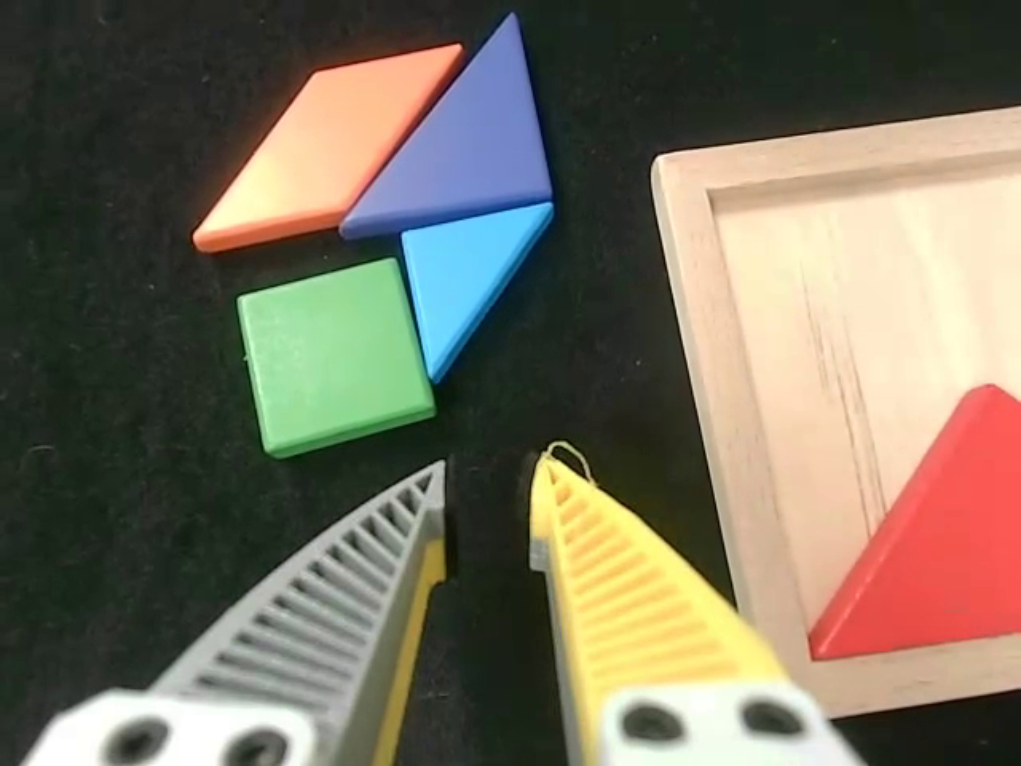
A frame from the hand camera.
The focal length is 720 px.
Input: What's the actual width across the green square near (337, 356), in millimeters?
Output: 34 mm or so.
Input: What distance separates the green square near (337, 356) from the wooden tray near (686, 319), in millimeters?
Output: That's roughly 74 mm.
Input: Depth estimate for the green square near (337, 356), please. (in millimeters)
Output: Looks like 146 mm.
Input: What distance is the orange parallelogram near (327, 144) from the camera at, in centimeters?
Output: Estimated at 15.9 cm.
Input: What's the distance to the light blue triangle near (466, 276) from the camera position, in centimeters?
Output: It's about 15.1 cm away.
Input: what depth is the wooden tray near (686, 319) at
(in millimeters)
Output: 155 mm from the camera.
